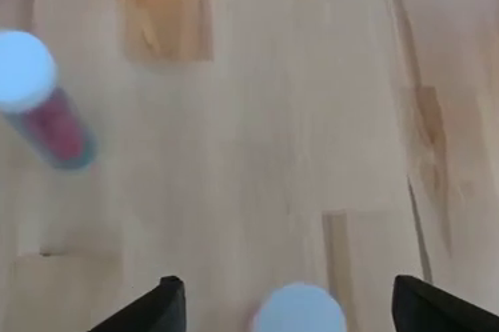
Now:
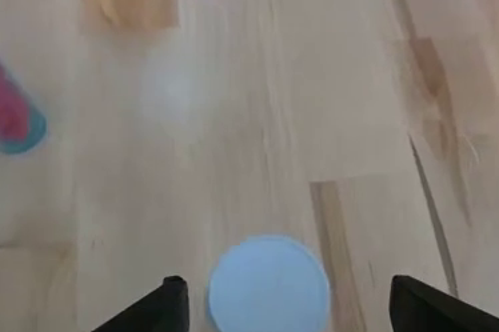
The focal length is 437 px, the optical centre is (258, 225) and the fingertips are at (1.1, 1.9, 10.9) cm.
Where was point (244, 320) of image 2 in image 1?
out of view
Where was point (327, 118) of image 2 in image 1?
[339, 155]
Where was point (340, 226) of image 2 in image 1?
[345, 254]
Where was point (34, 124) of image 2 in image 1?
[88, 147]
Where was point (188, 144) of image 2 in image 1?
[218, 170]
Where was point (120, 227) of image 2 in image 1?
[159, 242]
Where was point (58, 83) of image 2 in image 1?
[104, 103]
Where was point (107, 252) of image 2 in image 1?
[148, 263]
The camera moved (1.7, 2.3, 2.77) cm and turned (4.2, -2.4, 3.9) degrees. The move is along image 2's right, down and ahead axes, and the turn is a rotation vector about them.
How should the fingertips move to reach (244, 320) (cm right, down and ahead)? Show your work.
In image 1: out of view, so can't triangulate
Depth ≈ 9.0 cm
Right of the camera = (x - centre x) * depth / focal length = (244 - 258) * 9.0 / 437 = -0.3 cm
Down from the camera = (y - centre y) * depth / focal length = (320 - 225) * 9.0 / 437 = 2.0 cm
Offset = (right, down, depth) - fingertips = (-0.3, 2.0, 9.0) - (1.1, 1.9, 10.9) = (-1.4, 0.1, -1.9) cm
If I closed now, would that point be between the fingertips? yes
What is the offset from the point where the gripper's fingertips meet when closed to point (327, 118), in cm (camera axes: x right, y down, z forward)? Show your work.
In image 1: (339, 155)
Lens distortion: small
Without the rotation = (339, 155) rotated by (-4.2, 2.4, -3.9) degrees = (353, 181)
Parallax in y = 181 - 118 = 63 px
Pixels from centre = 181 - 225 = -44 px
Depth = (focal length * move down - pixels from centre * move ahead) / parallax = (437 * 2.3 - (-44) * 2.77) / 63 = (1005.1 - (-121.88)) / 63 = 1126.98 / 63 = 17.9 cm
Right of the camera = (x - centre x) * depth / focal length = (327 - 258) * 17.9 / 437 = 2.8 cm
Down from the camera = (y - centre y) * depth / focal length = (118 - 225) * 17.9 / 437 = -4.4 cm
Offset = (right, down, depth) - fingertips = (2.8, -4.4, 17.9) - (1.1, 1.9, 10.9) = (1.7, -6.3, 7.0) cm
If I closed now, would that point be between the fingertips? no
